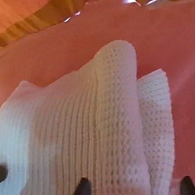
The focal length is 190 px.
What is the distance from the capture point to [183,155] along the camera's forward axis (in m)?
0.184

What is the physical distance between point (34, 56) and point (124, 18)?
0.733ft

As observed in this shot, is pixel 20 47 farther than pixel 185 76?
Yes

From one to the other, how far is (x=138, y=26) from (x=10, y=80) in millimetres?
313

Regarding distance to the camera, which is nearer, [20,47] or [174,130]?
[174,130]

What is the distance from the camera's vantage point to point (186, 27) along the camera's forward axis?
291mm

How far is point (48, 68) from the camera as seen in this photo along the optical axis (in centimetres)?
38.1

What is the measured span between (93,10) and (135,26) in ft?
0.511

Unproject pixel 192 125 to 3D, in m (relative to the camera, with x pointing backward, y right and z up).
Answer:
(-0.198, 0.110, -0.030)

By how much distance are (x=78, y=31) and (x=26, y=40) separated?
0.189 meters

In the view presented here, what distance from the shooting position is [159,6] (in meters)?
0.355

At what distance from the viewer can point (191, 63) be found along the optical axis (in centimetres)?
24.6

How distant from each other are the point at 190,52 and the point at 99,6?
0.280 meters

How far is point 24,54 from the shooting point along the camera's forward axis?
1.525 feet

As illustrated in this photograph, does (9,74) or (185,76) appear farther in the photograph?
(9,74)

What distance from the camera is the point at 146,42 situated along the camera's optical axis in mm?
306

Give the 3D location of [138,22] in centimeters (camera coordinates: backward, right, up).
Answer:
(-34.6, 7.2, 14.8)

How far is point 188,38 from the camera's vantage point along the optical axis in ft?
0.902

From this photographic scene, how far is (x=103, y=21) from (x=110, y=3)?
0.076 metres

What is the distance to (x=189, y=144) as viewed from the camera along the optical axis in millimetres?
188

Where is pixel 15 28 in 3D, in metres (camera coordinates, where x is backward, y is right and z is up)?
(-0.504, -0.248, 0.211)
